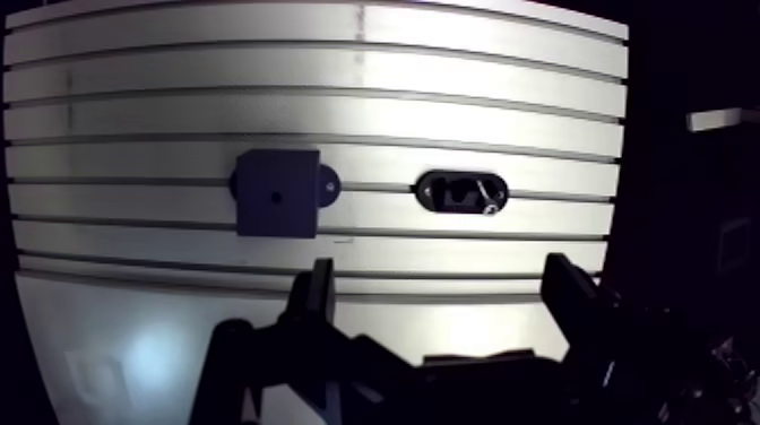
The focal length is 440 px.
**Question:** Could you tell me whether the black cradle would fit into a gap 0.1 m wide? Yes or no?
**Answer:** Yes

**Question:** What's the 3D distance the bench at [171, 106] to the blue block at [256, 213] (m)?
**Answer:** They're about 0.164 m apart.

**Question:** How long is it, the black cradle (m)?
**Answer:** My estimate is 0.108 m.

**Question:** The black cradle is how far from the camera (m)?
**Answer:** Somewhere near 0.447 m.

